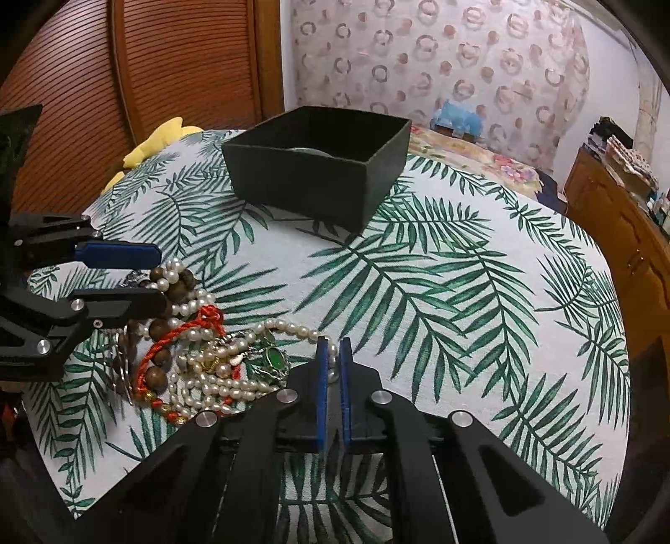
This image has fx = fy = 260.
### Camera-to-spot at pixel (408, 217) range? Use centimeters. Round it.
20 cm

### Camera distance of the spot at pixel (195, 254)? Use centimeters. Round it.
18 cm

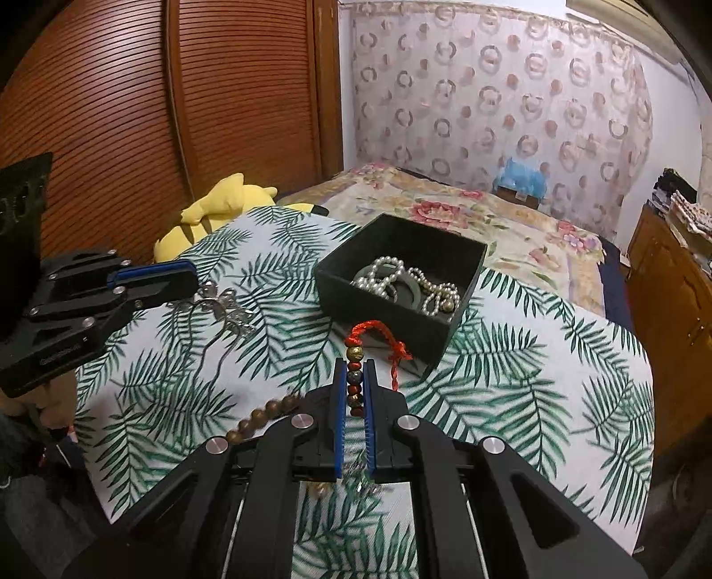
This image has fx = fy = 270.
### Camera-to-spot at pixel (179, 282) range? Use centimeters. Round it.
13 cm

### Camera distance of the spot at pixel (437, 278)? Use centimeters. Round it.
31 cm

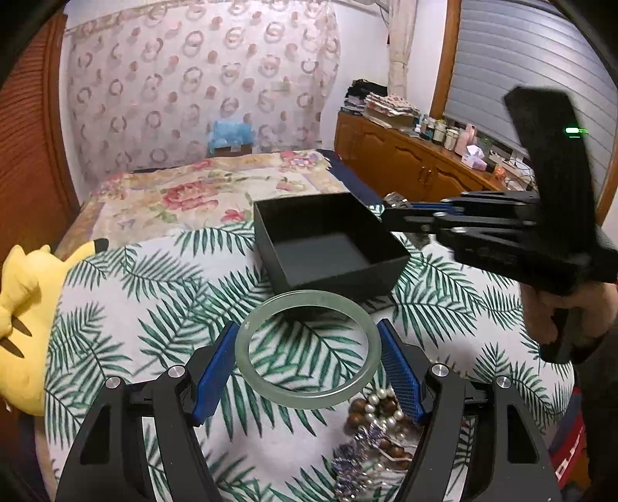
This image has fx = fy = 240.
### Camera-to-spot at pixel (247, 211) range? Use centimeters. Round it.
86 cm

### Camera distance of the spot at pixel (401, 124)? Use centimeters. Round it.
145 cm

